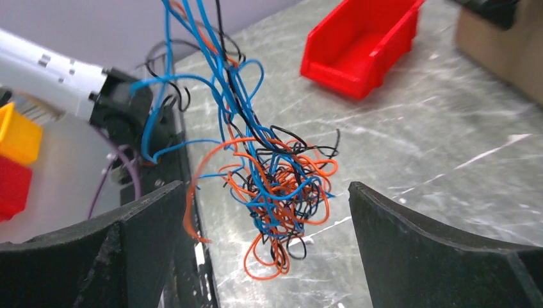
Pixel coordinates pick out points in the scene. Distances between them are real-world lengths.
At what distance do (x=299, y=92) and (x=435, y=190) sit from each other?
263mm

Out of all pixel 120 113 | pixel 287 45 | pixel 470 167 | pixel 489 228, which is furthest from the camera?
pixel 287 45

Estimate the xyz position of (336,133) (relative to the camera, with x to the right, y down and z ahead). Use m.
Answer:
(0.090, -0.029, 0.419)

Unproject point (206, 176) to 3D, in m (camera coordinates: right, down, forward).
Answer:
(-0.112, 0.038, 0.443)

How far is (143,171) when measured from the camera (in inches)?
18.62

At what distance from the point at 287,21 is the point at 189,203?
1.452 ft

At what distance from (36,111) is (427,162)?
2.886ft

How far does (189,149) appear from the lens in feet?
1.595

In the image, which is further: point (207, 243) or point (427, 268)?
point (207, 243)

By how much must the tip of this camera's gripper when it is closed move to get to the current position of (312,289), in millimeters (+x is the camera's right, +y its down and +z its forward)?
(46, 137, 165)

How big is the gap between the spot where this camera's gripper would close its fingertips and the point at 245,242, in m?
0.242

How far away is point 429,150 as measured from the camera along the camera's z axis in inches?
14.33

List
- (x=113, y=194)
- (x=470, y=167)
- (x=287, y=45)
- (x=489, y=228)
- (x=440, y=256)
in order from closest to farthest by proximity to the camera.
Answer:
(x=440, y=256)
(x=489, y=228)
(x=470, y=167)
(x=113, y=194)
(x=287, y=45)

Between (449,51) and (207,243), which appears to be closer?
(207,243)

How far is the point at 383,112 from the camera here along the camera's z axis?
41.6 centimetres

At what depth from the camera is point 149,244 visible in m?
0.106

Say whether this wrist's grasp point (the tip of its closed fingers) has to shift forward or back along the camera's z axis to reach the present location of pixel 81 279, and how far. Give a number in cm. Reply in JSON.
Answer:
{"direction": "back", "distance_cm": 7.9}

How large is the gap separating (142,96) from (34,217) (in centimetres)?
32.6

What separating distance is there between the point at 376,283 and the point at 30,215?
2.081ft

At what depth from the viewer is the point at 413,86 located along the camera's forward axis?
42.5cm

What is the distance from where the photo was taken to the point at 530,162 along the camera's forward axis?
0.322m

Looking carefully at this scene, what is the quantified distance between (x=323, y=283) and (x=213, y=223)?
0.561ft

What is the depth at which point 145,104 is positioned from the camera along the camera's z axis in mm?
410

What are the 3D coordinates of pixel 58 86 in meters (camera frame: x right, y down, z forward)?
(-0.274, -0.083, 0.345)

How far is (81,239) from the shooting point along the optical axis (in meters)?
0.073

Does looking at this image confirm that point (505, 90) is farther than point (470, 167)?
Yes

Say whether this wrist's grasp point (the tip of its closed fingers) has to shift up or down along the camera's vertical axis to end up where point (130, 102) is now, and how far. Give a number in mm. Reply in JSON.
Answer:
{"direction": "up", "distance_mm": 88}
